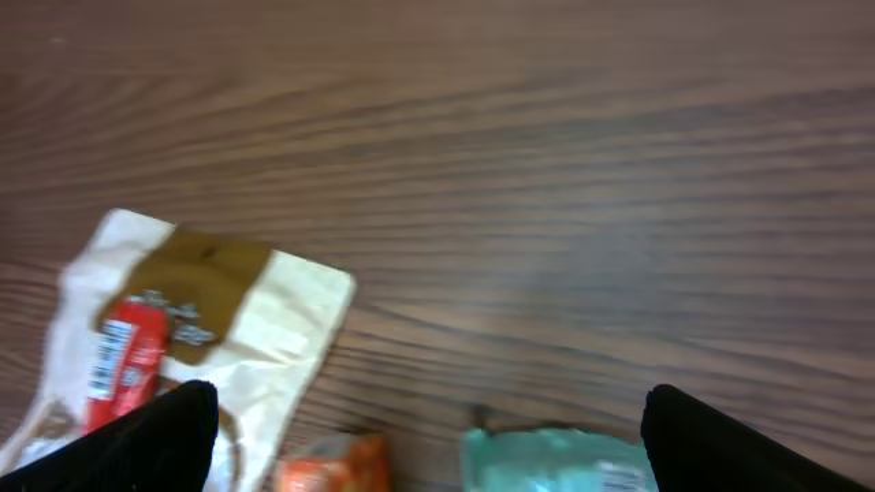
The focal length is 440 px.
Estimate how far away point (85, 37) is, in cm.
29.4
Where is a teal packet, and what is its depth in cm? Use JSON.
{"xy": [542, 459], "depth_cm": 16.7}
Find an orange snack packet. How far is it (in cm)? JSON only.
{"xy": [342, 465], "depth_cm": 15.2}
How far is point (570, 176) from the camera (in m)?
0.20
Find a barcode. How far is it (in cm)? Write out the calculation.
Pixel: (116, 334)
Edge pixels: (98, 398), (120, 321)
Apparent span = sqrt((120 - 98)^2 + (398 - 321)^2) = 80 px
Actual span ≈ 3.3 cm
Distance = focal length * actual span / apparent span = 440 * 3.3 / 80 = 18.1 cm
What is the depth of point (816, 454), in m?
0.16
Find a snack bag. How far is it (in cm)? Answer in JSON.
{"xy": [256, 301], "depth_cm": 20.7}
